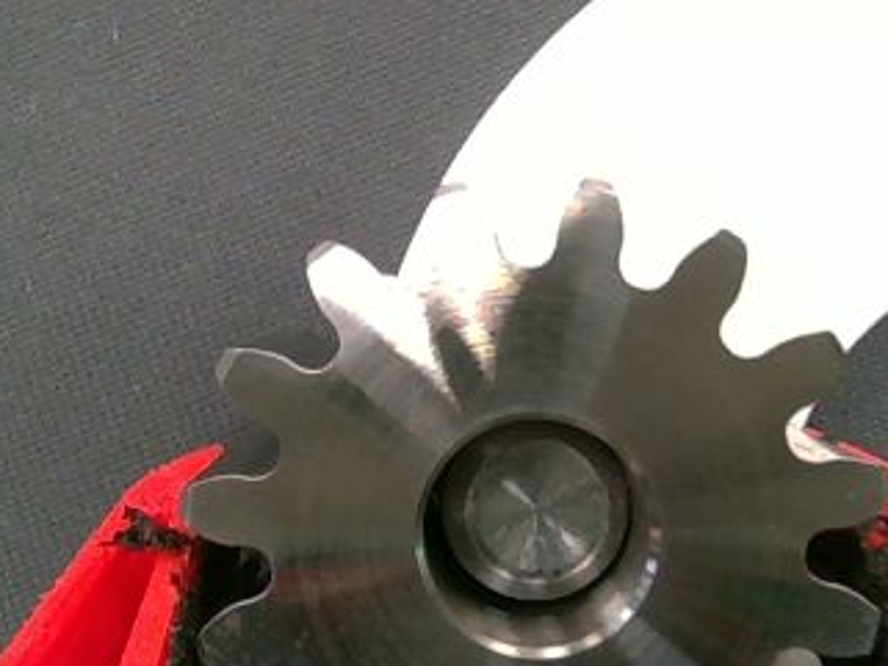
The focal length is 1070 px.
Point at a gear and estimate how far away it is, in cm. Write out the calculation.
Pixel: (535, 512)
Edges: (213, 620), (869, 463)
Apparent span = √((869 - 213)² + (620 - 463)²) = 675 px
Real span ≈ 4.8 cm
Depth = focal length · real span / apparent span = 1070 · 4.8 / 675 = 7.6 cm
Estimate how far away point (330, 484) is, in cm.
7.5
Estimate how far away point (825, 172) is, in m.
0.10
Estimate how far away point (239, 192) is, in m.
0.11
